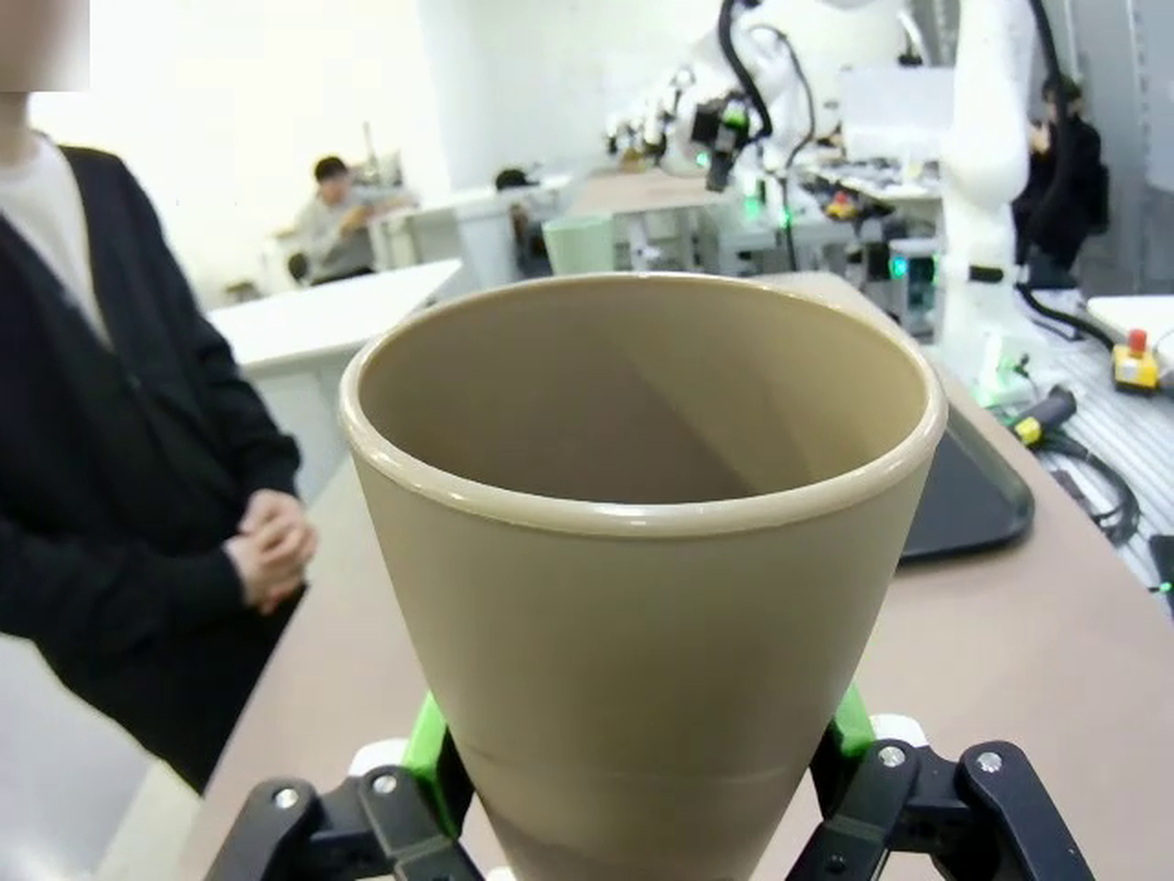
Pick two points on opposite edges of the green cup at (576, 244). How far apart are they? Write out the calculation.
Actual size ~ 8.4 cm
Opposite edges: (546, 247), (614, 241)
Apparent size = sqrt((614 - 546)**2 + (247 - 241)**2) = 68 px
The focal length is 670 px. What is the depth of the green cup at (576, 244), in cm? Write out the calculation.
Distance from the camera = focal length * actual size / apparent size = 670 * 8.4 / 68 = 82.8 cm
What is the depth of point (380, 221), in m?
3.208
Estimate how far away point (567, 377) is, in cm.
12.0
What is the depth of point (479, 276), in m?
3.808
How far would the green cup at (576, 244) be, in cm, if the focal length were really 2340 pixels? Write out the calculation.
Distance from the camera = focal length * actual size / apparent size = 2340 * 8.4 / 68 = 289.1 cm
